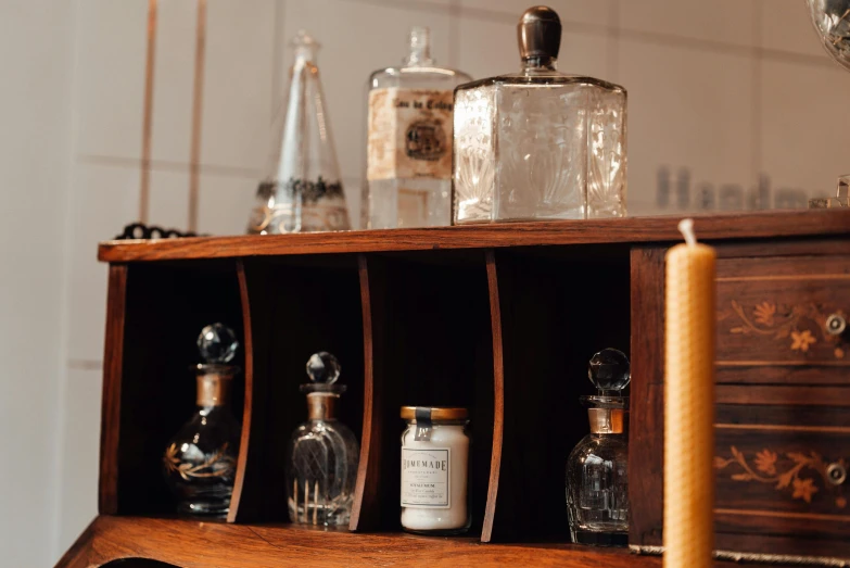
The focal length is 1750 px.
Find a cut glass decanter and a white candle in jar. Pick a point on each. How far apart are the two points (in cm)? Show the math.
Cut glass decanter: at (540, 139), depth ~ 149.9 cm
White candle in jar: at (434, 470), depth ~ 148.6 cm
Offset across the image ~ 29.7 cm
Depth offset = 149.9 - 148.6 = 1.3 cm
Straight-line distance = sqrt(offset across the image**2 + depth offset**2) = sqrt(29.7**2 + 1.3**2) = 29.7 cm
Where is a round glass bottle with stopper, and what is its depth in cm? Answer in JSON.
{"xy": [601, 457], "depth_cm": 145.6}
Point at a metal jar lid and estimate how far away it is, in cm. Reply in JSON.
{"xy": [435, 413], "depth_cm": 149.5}
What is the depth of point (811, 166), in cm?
234.7
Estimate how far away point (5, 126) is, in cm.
189.9
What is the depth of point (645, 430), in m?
1.373
